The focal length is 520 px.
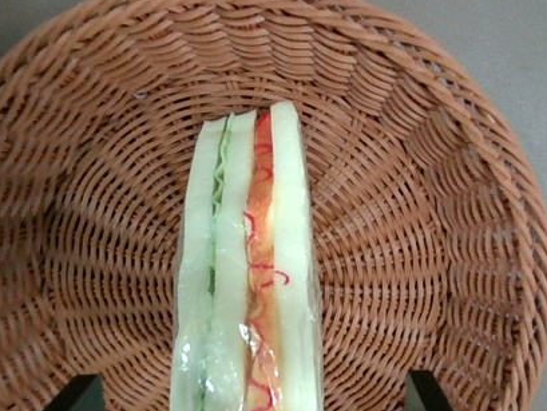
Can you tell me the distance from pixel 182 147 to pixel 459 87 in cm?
13.7

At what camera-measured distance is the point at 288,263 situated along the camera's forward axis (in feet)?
0.61

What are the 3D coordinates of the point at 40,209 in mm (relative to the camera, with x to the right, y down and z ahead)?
(-120, 2, 281)

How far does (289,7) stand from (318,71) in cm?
4.0

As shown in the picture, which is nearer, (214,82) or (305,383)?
(305,383)

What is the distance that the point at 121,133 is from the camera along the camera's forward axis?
0.886 ft

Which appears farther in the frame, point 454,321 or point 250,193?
point 454,321

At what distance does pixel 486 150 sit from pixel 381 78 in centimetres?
5.5

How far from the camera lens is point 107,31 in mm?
225

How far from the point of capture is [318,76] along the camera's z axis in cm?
24.8

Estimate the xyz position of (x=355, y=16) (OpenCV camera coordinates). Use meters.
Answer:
(0.034, -0.078, 0.213)

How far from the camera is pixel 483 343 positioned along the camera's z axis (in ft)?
0.81

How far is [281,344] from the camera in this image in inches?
6.88

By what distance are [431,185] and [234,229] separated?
4.57 inches

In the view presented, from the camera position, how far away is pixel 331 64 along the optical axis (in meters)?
0.24

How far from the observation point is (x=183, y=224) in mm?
209

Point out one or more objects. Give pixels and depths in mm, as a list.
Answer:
- sandwich [249,288]: 183 mm
- basket [52,151]: 271 mm
